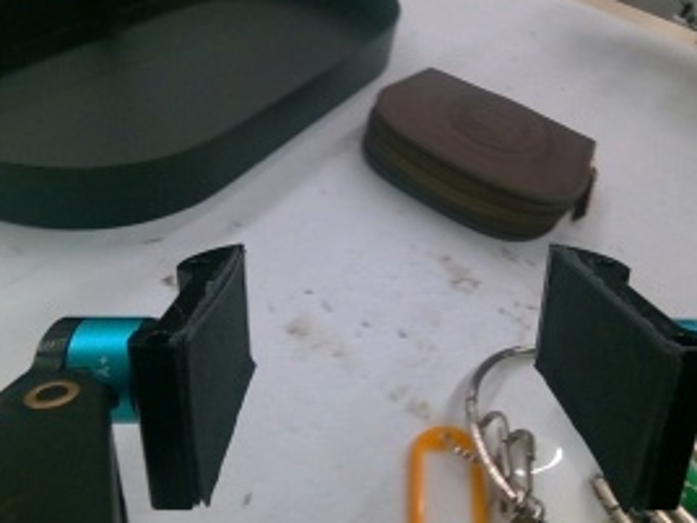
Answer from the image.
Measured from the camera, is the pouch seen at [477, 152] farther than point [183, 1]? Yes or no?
No.
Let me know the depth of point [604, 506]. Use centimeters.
17.5 centimeters.
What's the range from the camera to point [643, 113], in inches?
15.2 inches.
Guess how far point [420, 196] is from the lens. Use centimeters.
26.7 centimeters.
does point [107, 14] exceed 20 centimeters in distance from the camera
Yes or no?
Yes.
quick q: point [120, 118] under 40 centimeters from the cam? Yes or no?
Yes.
